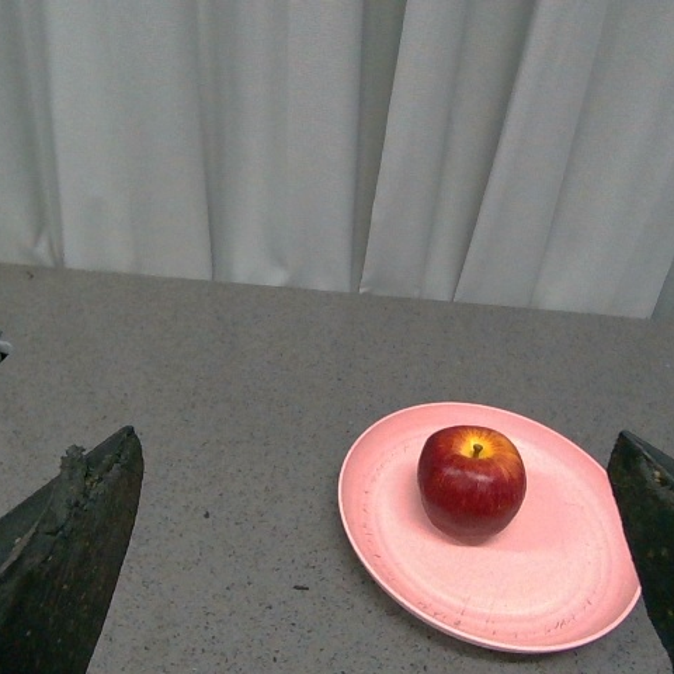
Input: Estimate where the apple is relative to the camera in 3D, returning x, y, z in centimetres with axes x forward, y left, z up.
Output: 38.3, -10.5, -9.4
